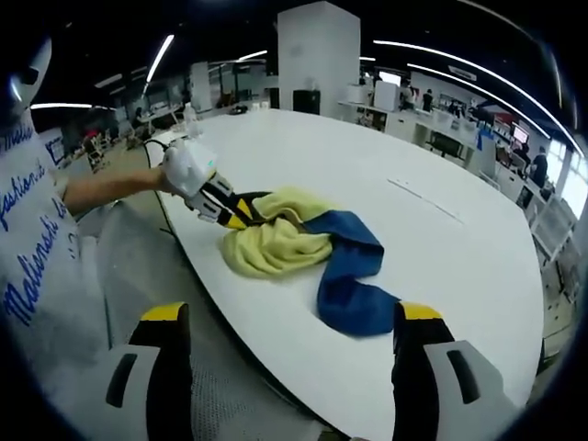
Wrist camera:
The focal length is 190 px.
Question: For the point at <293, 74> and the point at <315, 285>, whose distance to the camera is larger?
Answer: point at <293, 74>

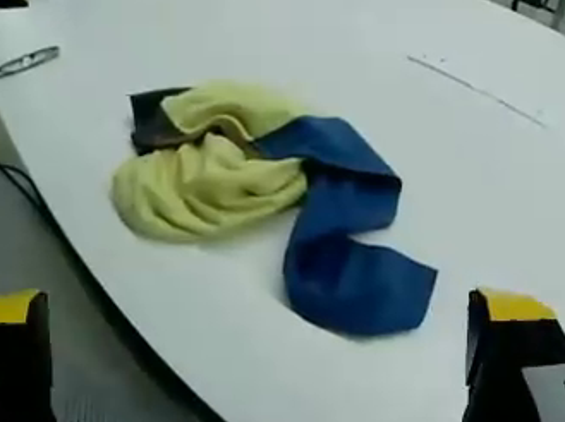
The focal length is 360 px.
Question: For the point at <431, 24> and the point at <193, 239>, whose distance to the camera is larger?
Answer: point at <431, 24>

